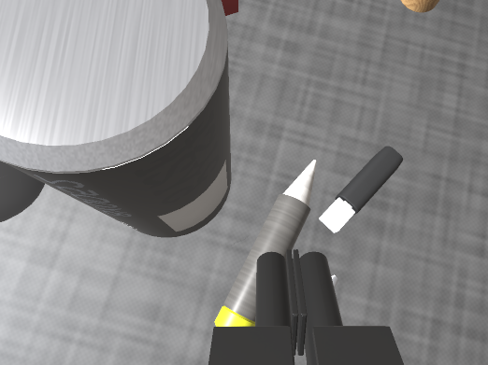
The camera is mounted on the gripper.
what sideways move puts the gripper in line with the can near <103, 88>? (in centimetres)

My estimate is 4.3 cm to the left.

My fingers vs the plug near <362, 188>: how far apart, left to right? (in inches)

1.7 in to the right to line up with the plug near <362, 188>.

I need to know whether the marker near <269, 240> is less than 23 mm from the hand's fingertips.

Nope.

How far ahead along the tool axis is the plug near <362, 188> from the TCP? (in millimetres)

About 65 mm.

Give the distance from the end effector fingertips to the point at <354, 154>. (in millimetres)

Estimated at 102 mm.

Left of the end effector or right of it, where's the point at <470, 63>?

Right, I think.

